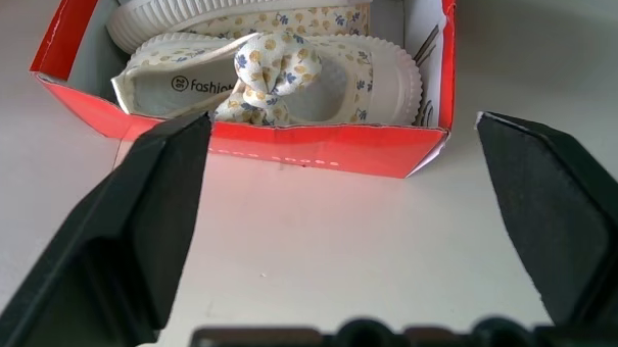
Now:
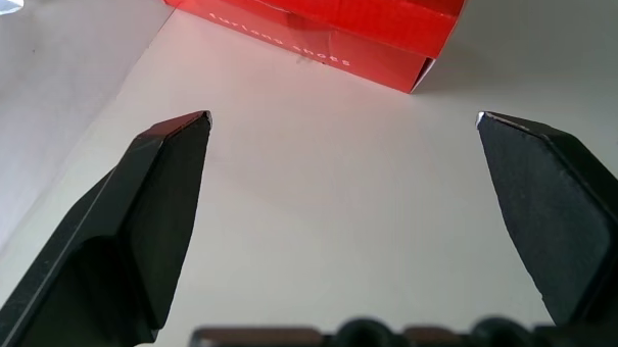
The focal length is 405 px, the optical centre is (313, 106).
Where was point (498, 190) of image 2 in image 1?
on the gripper
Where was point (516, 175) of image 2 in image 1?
on the gripper
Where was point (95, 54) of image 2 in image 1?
[26, 259]
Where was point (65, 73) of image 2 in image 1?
out of view
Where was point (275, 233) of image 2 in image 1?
out of view
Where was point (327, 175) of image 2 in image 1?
[357, 300]
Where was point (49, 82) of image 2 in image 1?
out of view
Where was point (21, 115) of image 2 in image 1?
out of view
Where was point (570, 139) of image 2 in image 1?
on the gripper
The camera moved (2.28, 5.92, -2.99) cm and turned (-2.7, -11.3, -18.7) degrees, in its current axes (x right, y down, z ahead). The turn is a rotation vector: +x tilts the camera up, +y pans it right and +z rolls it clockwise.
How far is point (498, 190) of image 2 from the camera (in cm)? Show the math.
Same point in image 1: it moves with the camera, so can't triangulate
Depth by eye: about 9.3 cm
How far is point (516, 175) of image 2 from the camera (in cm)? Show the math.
Same point in image 1: it moves with the camera, so can't triangulate
Depth by eye: about 8.5 cm
